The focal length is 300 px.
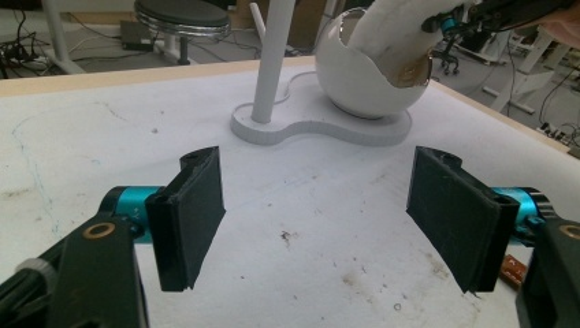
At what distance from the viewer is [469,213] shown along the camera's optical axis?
0.078 meters

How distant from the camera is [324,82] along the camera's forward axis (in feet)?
1.119

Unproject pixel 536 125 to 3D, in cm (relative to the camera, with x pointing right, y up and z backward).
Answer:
(209.1, 33.2, -249.5)

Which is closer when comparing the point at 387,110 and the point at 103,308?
the point at 103,308

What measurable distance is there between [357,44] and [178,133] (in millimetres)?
192

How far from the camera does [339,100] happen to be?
0.343m

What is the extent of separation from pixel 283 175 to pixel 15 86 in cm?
26.6

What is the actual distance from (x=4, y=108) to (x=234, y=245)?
0.230 metres

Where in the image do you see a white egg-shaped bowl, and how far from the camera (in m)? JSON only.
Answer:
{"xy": [363, 85], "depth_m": 0.310}

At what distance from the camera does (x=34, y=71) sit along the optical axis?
1367mm

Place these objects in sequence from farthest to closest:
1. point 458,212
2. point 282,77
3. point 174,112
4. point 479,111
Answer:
1. point 479,111
2. point 282,77
3. point 174,112
4. point 458,212

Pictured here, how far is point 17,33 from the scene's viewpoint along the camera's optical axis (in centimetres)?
156.7

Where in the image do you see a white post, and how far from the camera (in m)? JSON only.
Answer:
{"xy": [274, 62], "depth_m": 0.263}

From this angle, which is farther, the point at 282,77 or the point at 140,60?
the point at 140,60

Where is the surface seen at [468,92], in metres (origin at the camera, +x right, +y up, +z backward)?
(1.704, 0.688, -2.820)

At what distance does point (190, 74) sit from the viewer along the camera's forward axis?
392 millimetres

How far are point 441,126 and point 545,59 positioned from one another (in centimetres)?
326.6

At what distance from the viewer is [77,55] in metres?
1.620

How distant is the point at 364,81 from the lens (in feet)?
1.006
